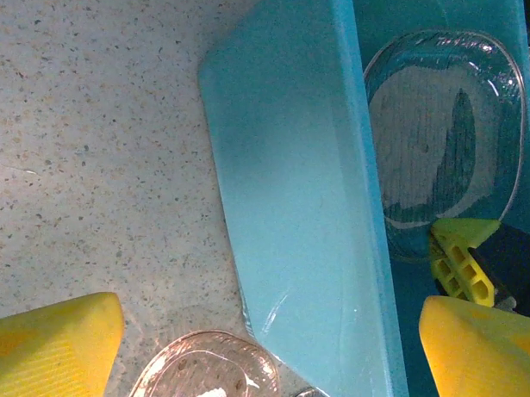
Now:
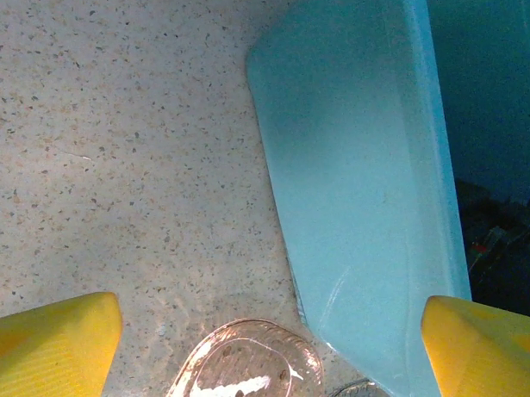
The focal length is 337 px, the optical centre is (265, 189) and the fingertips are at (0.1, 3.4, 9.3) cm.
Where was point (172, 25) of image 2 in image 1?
[124, 37]
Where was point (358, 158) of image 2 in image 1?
[302, 173]
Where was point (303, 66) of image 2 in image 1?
[252, 84]
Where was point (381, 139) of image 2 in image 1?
[318, 155]
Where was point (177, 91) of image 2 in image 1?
[129, 104]
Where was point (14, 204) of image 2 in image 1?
out of view
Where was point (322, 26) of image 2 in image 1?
[269, 47]
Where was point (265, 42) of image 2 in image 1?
[218, 57]
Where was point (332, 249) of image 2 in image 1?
[276, 261]
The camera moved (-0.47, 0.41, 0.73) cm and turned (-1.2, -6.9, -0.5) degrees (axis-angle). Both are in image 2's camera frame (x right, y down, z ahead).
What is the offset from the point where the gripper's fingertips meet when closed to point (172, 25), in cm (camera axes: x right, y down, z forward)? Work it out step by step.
Match in image 1: (124, 37)
Lens distortion: small
With the camera's turn undone = (124, 37) rotated by (1.2, 6.9, 0.5) degrees = (170, 34)
Parallax in y = 34 - 25 = 9 px, too small to triangulate
Estimated depth ≈ 26.6 cm
Right of the camera ≈ -7.4 cm
Down from the camera ≈ -13.1 cm
From the fingertips = (right, down, depth) - fingertips = (-7.4, -13.1, 26.6) - (0.1, 3.4, 9.3) = (-7.5, -16.5, 17.3) cm
Between the fingers? no
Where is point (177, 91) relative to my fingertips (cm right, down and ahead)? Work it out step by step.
Match in image 1: (129, 104)
Lens distortion: small
With the camera's turn undone = (129, 104) rotated by (1.2, 6.9, 0.5) degrees = (174, 99)
Parallax in y = 99 - 91 = 8 px, too small to triangulate
Estimated depth ≈ 26.7 cm
Right of the camera = (x - centre x) × depth / focal length = (177 - 265) × 26.7 / 337 = -7.0 cm
Down from the camera = (y - centre y) × depth / focal length = (91 - 189) × 26.7 / 337 = -7.8 cm
From the fingertips = (right, down, depth) - fingertips = (-7.0, -7.8, 26.7) - (0.1, 3.4, 9.3) = (-7.1, -11.2, 17.4) cm
Between the fingers? no
